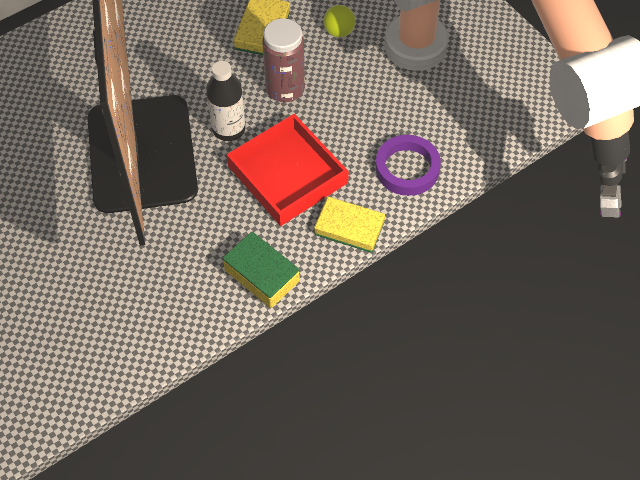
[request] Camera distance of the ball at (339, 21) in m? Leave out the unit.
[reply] 1.93
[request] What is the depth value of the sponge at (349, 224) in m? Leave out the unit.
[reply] 1.75
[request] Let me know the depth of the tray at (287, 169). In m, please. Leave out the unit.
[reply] 1.83
